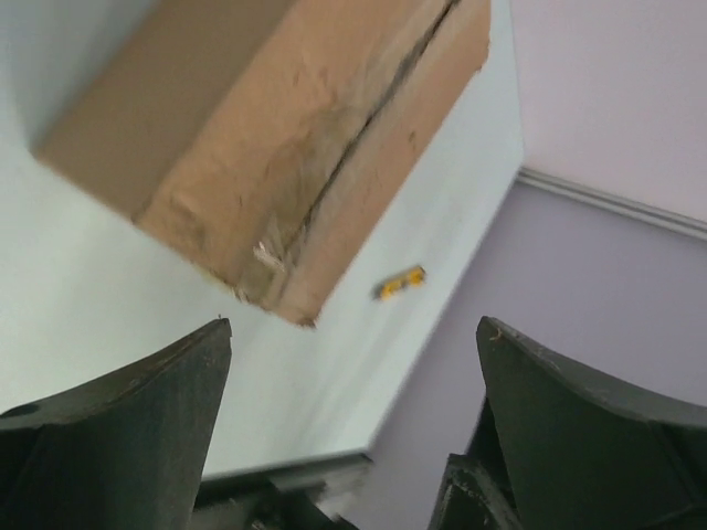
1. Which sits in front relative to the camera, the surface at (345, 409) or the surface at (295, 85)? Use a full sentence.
In this photo, of the surface at (345, 409) and the surface at (295, 85), the one closer to the camera is the surface at (295, 85).
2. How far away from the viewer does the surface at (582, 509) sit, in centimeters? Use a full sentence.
The distance between the lens and the surface at (582, 509) is 7.9 centimeters.
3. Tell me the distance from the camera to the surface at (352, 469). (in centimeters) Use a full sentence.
Looking through the camera, the surface at (352, 469) is about 84.7 centimeters away.
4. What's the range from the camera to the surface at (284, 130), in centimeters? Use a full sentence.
From the look of it, the surface at (284, 130) is 21.3 centimeters from the camera.
